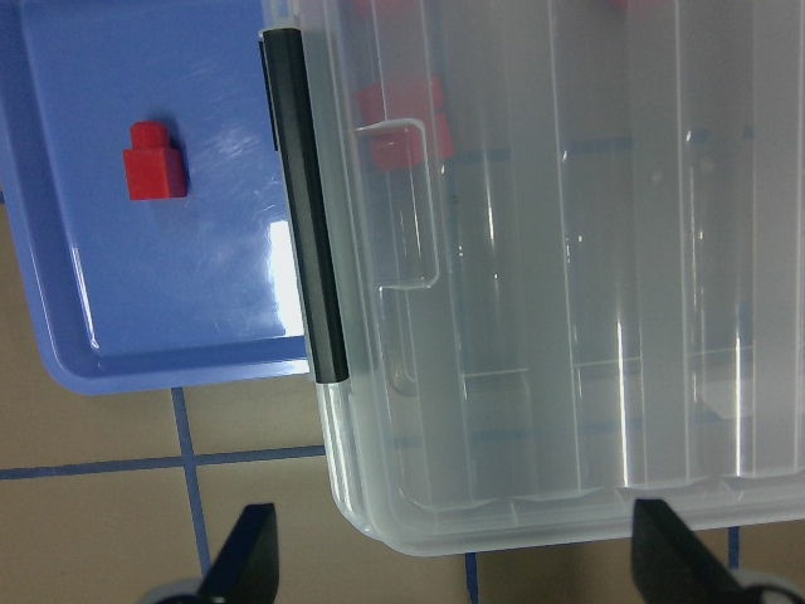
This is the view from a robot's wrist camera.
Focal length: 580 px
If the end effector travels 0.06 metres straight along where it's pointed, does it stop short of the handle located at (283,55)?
Yes

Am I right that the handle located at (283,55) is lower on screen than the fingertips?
No

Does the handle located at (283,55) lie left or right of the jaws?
left

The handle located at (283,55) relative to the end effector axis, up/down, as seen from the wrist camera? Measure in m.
up by 0.16

